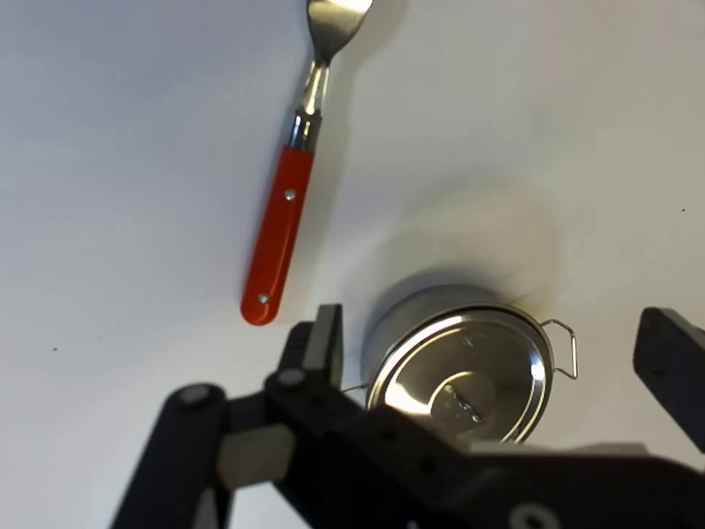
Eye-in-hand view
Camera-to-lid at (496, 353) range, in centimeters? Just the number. 26.5
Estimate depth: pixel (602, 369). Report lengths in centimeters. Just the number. 34.6
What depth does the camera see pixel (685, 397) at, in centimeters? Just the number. 13.2
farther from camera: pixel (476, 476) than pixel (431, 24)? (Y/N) N
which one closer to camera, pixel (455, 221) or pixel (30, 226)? pixel (30, 226)
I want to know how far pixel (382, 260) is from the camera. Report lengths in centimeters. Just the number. 27.5
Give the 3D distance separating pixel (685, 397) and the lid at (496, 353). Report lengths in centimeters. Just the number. 13.4
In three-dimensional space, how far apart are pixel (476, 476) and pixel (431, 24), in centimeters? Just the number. 21.3
